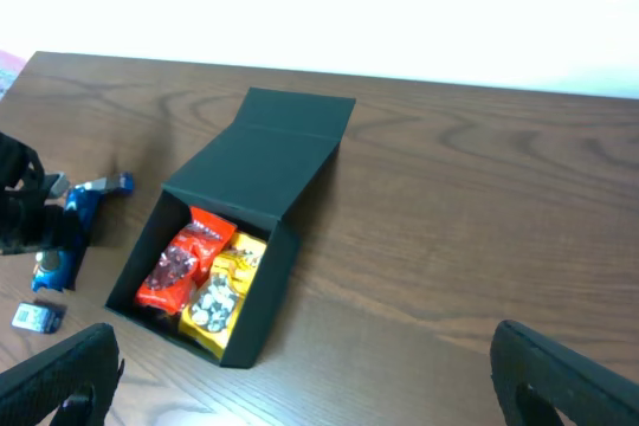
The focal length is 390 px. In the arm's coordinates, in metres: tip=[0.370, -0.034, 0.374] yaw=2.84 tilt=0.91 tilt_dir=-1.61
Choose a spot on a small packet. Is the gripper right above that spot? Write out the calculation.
Small packet: at (178, 276)
Spot straight below the gripper: (409, 383)
Gap right in the picture ≈ -0.275 m
Gap up in the picture ≈ 0.127 m
Picture right, in the arm's axes = (cos(yaw), sin(yaw)) = (cos(2.84), sin(2.84)) = (-0.955, 0.297)
Picture up, in the arm's axes = (-sin(yaw), cos(yaw)) = (-0.297, -0.955)
Move = gap right * picture right + gap up * picture up = -0.275 * (-0.955, 0.297) + 0.127 * (-0.297, -0.955) = (0.225, -0.203) m
Target = tip + move = (0.370, -0.034) + (0.225, -0.203) = (0.595, -0.237) m
Distance to move = sqrt(0.225^2 + (-0.203)^2) = 0.303 m
Lined up (within 0.02 m)? 0.303 >= 0.02, so no
